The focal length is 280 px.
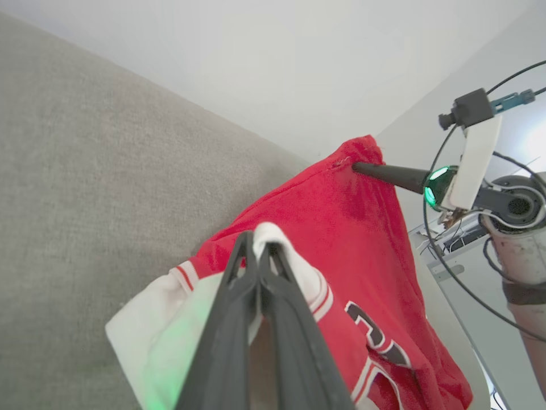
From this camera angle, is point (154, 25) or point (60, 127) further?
point (154, 25)

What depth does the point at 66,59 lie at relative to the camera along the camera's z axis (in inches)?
9.49

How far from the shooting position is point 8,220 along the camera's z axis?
0.466 ft

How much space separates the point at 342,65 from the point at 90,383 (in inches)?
24.23

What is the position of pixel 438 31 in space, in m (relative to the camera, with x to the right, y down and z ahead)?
(0.329, -0.347, 0.561)

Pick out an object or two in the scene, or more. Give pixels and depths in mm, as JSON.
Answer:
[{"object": "pale wall", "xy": [293, 56], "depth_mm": 521}]

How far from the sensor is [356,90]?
2.075 ft

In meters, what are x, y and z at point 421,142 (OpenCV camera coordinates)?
(0.435, -0.185, 0.848)

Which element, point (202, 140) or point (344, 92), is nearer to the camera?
point (202, 140)

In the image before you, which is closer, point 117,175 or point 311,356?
point 311,356

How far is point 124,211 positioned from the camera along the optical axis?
18.9cm

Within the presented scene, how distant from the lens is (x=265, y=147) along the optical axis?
38.4 cm

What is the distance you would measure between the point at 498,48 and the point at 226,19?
24.35 inches

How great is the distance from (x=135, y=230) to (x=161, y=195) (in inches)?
1.54

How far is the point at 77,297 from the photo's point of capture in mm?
145

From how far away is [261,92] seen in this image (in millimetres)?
566

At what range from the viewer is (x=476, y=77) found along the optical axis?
2.267 ft

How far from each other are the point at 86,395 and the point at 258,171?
0.821 feet
